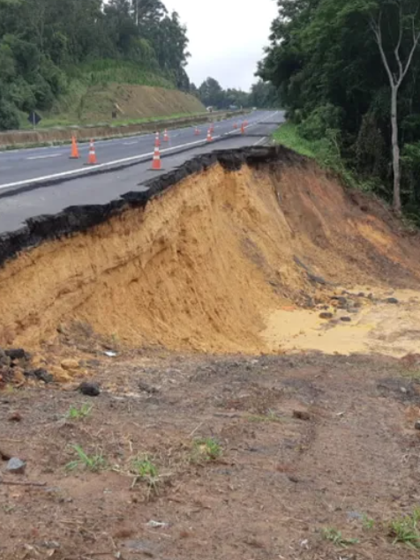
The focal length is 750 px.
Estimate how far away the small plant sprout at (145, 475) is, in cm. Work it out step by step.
Edge pixels: (146, 454), (146, 487)
True size ≈ 18.0 cm
Size in the image = 487 - 454 = 33 px
Depth = focal length × true size / size in the image = 750 × 18.0 / 33 = 409.1 cm
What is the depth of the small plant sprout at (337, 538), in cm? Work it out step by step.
Edge pixels: (323, 529), (352, 545)
True size ≈ 15.3 cm
Size in the image = √((352 - 323)² + (545 - 529)²) = 33 px
Depth = focal length × true size / size in the image = 750 × 15.3 / 33 = 347.7 cm
